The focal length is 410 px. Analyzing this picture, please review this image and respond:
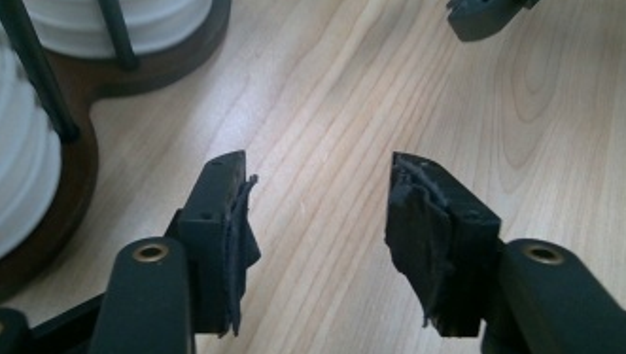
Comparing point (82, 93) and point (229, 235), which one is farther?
point (82, 93)

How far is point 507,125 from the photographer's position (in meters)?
0.214

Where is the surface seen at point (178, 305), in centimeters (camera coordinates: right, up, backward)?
(-2.0, -1.9, -5.9)

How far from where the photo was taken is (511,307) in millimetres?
69

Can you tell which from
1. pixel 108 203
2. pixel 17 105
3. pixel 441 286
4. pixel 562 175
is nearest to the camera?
pixel 441 286

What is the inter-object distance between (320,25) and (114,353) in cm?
19.2

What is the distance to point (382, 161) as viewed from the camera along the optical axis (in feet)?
0.615

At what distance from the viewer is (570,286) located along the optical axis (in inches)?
2.59

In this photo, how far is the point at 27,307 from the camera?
0.129 metres

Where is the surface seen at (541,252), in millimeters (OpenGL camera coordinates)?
(39, -13, -74)

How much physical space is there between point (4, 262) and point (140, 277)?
93mm

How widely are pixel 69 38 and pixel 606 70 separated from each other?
0.280m

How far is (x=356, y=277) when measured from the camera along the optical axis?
16.2cm

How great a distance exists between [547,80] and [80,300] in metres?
0.249

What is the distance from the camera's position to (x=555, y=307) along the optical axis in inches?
2.42

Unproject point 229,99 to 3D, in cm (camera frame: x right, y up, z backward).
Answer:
(-3.7, 3.5, -18.1)

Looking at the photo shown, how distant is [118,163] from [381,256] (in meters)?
0.111

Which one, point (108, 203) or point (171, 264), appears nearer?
point (171, 264)

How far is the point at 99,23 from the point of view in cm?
14.1

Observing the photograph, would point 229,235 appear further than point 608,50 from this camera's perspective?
No

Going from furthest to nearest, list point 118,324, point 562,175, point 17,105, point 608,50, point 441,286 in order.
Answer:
point 608,50 > point 562,175 > point 17,105 > point 441,286 > point 118,324

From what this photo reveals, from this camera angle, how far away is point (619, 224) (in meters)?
0.206

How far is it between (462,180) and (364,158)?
0.155 feet
